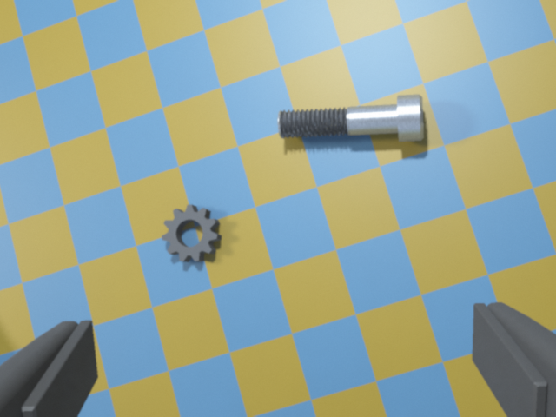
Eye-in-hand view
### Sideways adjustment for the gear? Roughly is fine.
left 6 cm

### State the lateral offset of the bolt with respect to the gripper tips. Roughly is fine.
right 4 cm

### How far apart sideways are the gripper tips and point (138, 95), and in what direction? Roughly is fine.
left 8 cm

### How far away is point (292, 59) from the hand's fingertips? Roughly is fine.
28 cm

